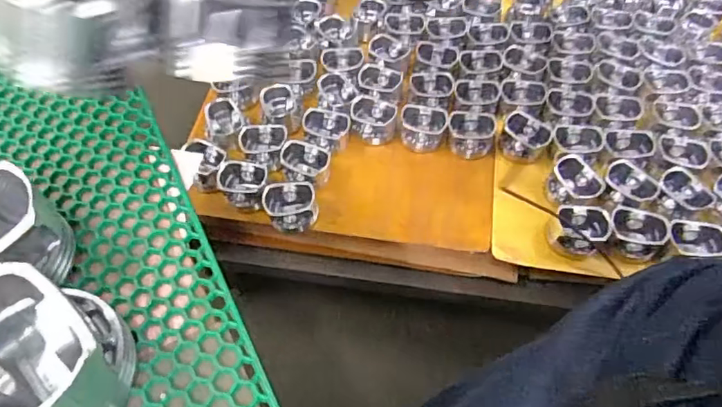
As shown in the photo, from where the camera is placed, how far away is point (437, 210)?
31.58 inches

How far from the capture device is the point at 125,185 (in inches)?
12.43

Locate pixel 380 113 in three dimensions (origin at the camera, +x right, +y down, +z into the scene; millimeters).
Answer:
(33, -149, 856)

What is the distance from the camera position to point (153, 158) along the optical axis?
33.0 cm

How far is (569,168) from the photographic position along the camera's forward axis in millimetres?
791

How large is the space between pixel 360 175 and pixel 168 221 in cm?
54.8

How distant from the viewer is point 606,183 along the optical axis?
2.508ft

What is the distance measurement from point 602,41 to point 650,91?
0.138 m

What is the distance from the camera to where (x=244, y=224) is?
2.707 ft

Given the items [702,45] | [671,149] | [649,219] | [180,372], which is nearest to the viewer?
[180,372]

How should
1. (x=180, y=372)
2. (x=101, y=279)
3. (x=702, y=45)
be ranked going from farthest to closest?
1. (x=702, y=45)
2. (x=101, y=279)
3. (x=180, y=372)

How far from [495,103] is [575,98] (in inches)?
5.23

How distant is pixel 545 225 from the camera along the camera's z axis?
0.766 metres

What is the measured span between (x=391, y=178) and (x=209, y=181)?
290 millimetres

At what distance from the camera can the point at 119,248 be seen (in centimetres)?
29.2

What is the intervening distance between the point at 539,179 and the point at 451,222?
0.164 meters

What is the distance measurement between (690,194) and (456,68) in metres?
0.421

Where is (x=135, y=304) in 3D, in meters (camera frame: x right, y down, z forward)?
(-0.121, 0.054, 0.274)

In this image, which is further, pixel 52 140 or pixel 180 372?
pixel 52 140

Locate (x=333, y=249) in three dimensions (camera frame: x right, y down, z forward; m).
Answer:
(-0.044, 0.073, 0.820)

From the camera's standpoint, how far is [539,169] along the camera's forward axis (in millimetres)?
824

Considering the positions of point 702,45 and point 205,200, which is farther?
point 702,45

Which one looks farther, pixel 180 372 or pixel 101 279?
pixel 101 279
